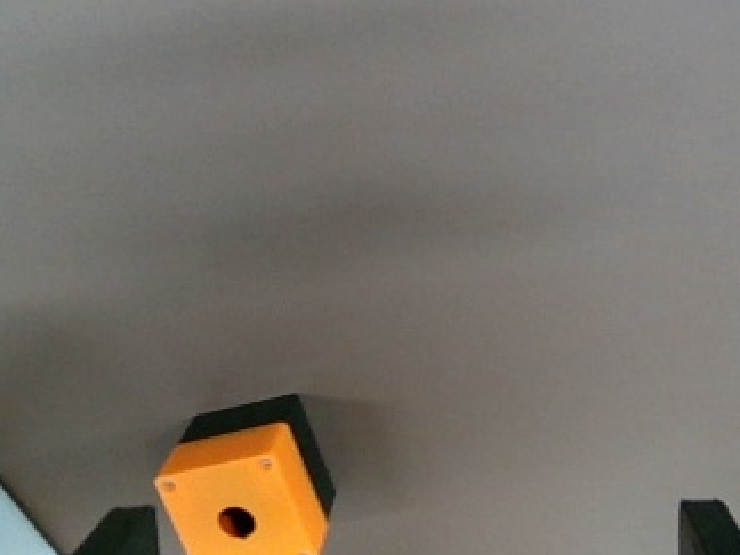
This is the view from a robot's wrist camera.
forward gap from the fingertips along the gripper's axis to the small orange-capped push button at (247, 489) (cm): 30.9
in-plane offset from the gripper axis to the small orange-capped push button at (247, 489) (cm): left: 11.3 / down: 13.9
